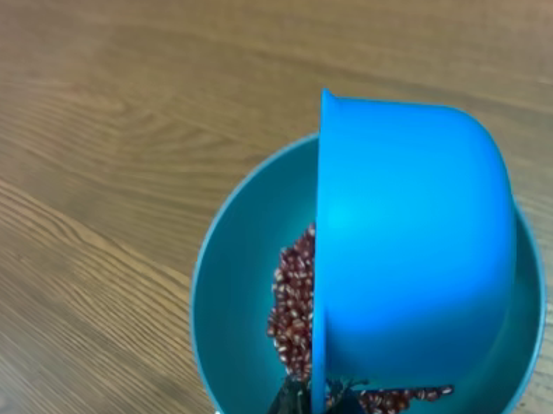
The real-world length of the small blue scoop comes to approximately 7.1 cm.
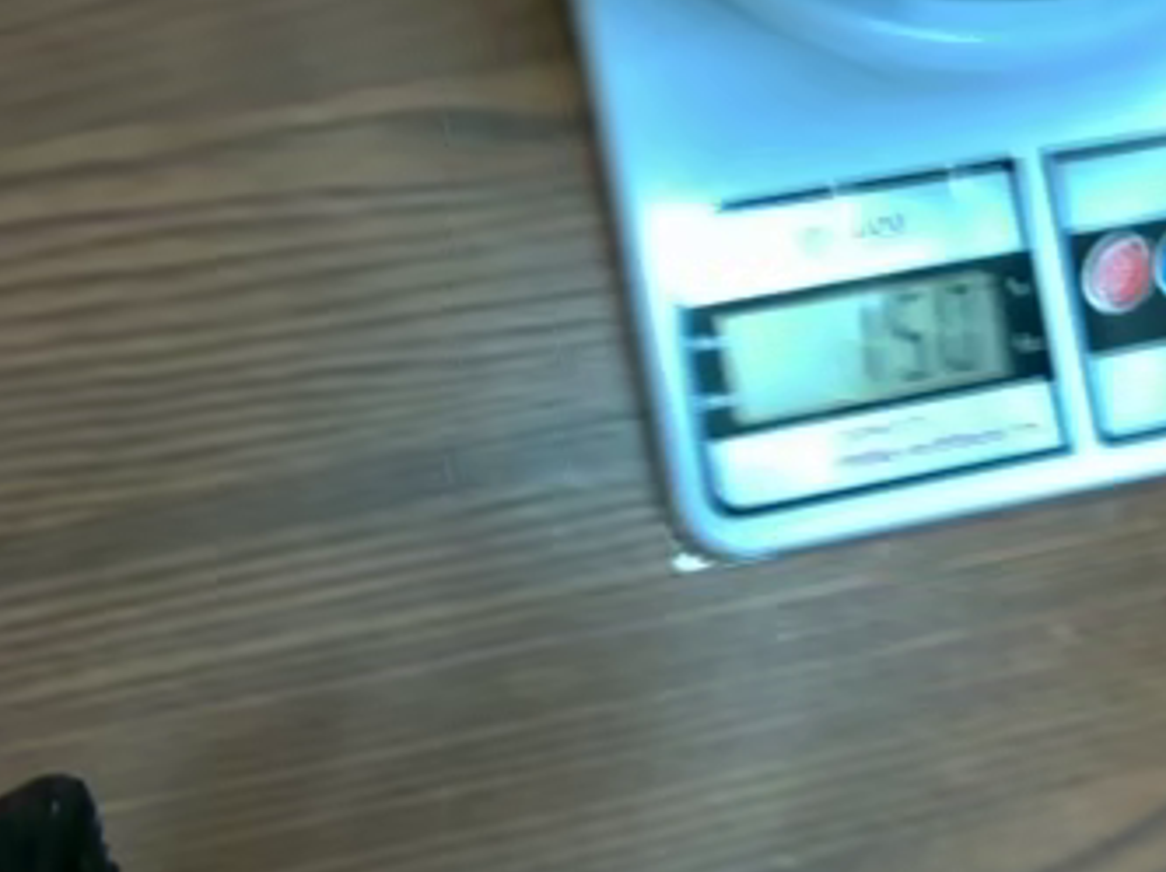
The real-world length of the display at x=870, y=348 comes to approximately 5.3 cm.
